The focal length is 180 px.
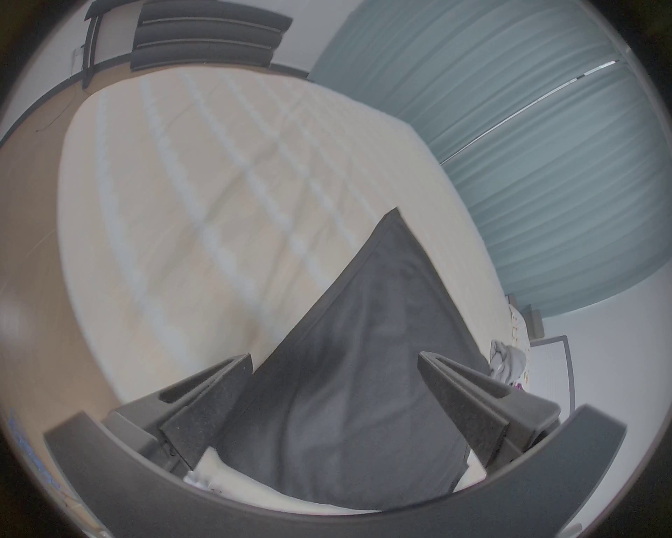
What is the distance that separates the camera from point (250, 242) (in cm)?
16.9

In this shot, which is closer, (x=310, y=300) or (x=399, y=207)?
(x=310, y=300)

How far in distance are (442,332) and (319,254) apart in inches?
11.15

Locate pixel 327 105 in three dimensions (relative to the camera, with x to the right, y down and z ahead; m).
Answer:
(-0.020, -0.423, 0.374)

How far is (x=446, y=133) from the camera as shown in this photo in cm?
100.1

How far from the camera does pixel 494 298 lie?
74.3 centimetres

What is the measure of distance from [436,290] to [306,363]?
0.30 metres

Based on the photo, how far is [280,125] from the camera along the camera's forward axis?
0.25 m

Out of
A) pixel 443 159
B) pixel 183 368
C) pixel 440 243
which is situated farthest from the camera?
pixel 443 159

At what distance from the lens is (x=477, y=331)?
0.45 m

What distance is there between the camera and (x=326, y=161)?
0.28m

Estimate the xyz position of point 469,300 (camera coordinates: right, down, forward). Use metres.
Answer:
(0.409, 0.096, 0.470)

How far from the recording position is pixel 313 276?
19.9cm

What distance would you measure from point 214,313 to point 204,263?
0.145 ft

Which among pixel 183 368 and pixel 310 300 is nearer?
pixel 183 368

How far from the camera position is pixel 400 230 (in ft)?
1.06

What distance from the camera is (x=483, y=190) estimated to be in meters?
1.06

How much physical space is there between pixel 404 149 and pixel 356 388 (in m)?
0.75

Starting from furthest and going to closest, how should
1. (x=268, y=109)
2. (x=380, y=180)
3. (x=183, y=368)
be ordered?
(x=380, y=180)
(x=268, y=109)
(x=183, y=368)

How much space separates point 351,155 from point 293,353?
1.191 feet

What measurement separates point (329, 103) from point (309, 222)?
43.5 centimetres

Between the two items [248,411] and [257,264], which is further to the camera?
[257,264]

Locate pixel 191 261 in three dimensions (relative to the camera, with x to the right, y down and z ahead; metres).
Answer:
(-0.124, -0.007, 0.132)
